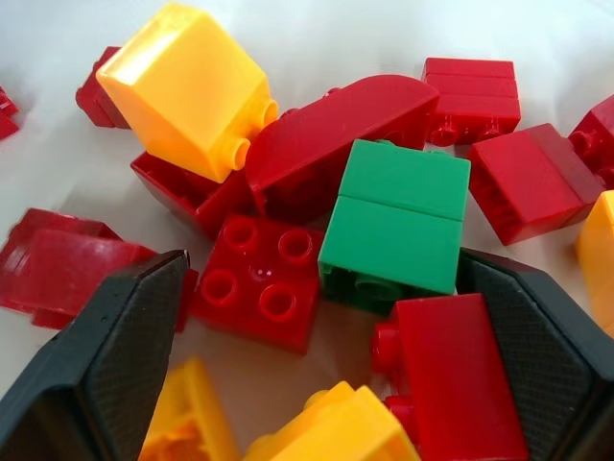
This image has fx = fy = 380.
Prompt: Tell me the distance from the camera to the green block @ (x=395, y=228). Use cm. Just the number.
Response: 9.0

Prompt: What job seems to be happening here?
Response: It looks like a gripper is reaching in to pick up a toy brick.

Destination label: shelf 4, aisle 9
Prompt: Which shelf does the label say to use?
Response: Shelf 4

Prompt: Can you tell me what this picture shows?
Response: A dark two-fingered gripper reaches into a scattered pile of red, yellow and green toy building bricks on a pale surface.

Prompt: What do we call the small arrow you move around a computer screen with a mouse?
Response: The cursor or pointer

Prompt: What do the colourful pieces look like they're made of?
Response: They look like they're made of shiny hard plastic.

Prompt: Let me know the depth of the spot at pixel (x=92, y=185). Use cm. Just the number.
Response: 13.5

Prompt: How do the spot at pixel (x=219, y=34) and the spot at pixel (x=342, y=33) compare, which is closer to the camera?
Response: spot at pixel (x=219, y=34)

